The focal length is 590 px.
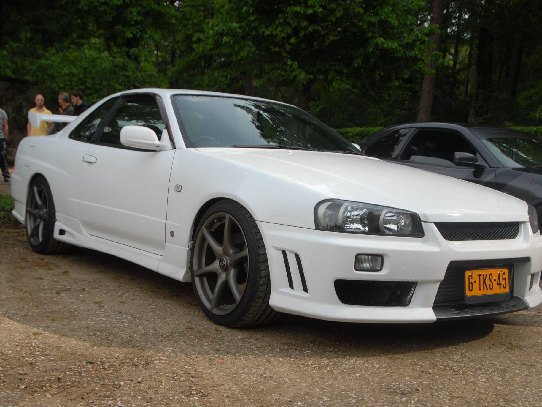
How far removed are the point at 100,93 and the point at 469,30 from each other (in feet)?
58.0

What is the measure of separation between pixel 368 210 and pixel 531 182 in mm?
3011

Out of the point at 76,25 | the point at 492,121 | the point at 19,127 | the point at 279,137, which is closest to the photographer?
the point at 279,137

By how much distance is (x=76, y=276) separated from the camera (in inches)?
181

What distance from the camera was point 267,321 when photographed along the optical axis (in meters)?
3.34

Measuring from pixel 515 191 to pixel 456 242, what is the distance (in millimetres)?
2619

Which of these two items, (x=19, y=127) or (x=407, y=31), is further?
(x=19, y=127)

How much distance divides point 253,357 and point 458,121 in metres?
29.0

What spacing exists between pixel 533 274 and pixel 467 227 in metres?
0.67

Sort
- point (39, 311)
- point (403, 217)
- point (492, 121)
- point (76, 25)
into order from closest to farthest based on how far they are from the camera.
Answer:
point (403, 217), point (39, 311), point (76, 25), point (492, 121)

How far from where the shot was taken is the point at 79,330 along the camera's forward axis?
3263 millimetres

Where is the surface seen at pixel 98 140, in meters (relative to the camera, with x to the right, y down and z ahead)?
(-1.41, -0.52, 4.85)

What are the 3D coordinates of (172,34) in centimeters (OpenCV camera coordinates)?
(-438, -751, 2634)

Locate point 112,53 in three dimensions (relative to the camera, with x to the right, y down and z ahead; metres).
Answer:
(-6.06, -5.73, 22.80)

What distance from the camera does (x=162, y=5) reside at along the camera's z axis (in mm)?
23618

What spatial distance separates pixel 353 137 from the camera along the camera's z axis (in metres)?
19.5

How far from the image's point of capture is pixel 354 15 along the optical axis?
13.5 meters

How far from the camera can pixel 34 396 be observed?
2389mm

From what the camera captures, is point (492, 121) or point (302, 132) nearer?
point (302, 132)

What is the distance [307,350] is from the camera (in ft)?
10.1

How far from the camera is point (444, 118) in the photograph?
96.1 ft

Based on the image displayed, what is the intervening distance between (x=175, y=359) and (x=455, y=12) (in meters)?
26.8

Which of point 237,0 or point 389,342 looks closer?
point 389,342
